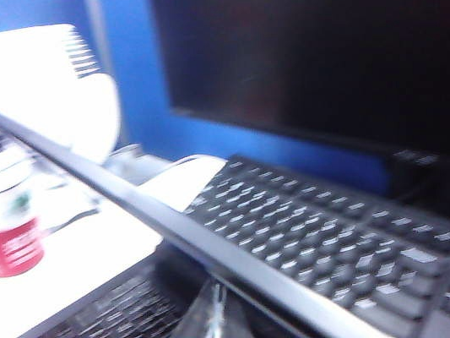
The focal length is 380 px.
**Question:** Distance of the separate black keyboard located at (418, 274) from the gripper fingertips?
**Answer:** 0.28 metres

